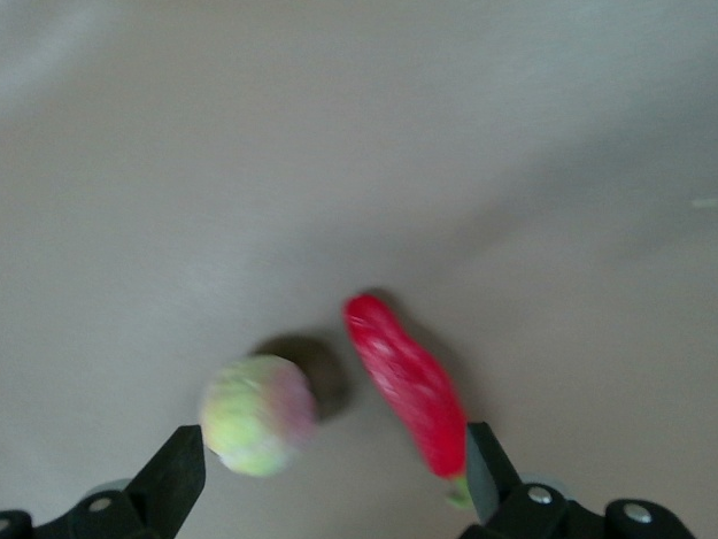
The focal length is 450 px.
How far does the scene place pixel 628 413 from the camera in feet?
0.93

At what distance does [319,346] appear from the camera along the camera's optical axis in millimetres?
326

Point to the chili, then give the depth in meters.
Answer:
[409, 384], 0.285 meters

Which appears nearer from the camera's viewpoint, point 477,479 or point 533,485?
point 533,485

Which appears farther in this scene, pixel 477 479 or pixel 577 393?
pixel 577 393

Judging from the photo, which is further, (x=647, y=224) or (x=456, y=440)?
(x=456, y=440)

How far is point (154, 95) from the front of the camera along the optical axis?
1.010 feet

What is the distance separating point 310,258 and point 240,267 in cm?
5.5

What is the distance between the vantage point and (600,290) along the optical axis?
0.27 metres

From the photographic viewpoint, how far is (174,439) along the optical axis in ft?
0.45

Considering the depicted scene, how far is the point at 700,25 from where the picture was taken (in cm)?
22.7

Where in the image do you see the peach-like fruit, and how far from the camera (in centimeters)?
(256,415), 27.5 centimeters

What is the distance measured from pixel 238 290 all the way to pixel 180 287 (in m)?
0.05

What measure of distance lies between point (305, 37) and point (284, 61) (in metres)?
0.02

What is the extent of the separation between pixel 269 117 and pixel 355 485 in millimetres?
282

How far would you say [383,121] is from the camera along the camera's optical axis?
0.908 feet

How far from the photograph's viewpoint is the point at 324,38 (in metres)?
0.27

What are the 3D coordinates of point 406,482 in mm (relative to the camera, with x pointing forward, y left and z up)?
(338, -36, -163)

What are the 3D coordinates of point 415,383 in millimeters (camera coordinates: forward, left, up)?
(284, -36, -73)
